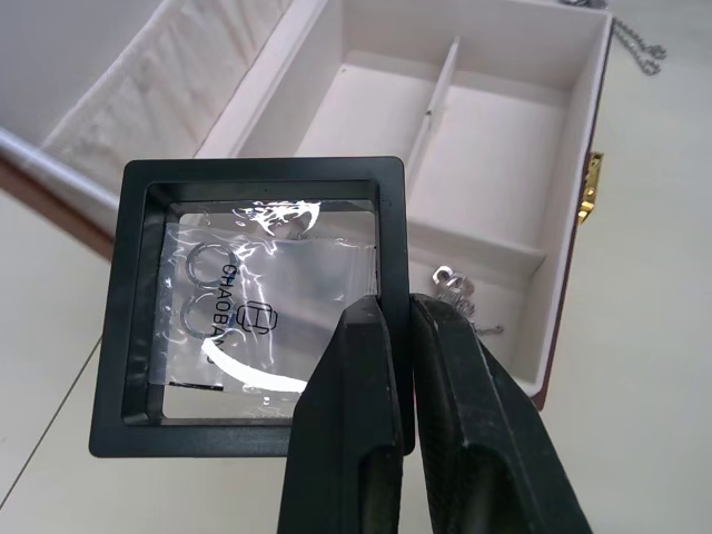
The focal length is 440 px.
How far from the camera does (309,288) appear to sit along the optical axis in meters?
0.108

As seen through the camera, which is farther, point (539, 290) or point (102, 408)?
point (539, 290)

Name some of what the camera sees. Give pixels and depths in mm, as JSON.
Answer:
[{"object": "black-framed display case", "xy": [257, 292], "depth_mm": 108}]

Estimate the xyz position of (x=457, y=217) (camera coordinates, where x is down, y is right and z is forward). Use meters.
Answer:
(-0.027, 0.058, 0.251)

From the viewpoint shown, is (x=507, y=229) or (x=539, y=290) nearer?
(x=539, y=290)

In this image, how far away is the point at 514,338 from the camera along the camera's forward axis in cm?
21.7

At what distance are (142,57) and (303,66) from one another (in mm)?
100

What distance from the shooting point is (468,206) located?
0.254 metres

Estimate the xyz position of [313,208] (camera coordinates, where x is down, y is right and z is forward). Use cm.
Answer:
(-1.4, -1.1, 11.2)

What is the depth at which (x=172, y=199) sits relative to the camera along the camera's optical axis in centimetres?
11.1

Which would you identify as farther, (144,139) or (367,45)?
(367,45)

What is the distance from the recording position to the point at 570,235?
0.185 m

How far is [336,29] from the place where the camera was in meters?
0.286

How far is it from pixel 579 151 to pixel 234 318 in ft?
0.593

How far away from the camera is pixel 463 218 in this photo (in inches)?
9.85

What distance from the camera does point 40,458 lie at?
0.215 m

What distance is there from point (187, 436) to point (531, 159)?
0.246 metres

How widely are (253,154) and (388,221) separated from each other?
15.1 cm
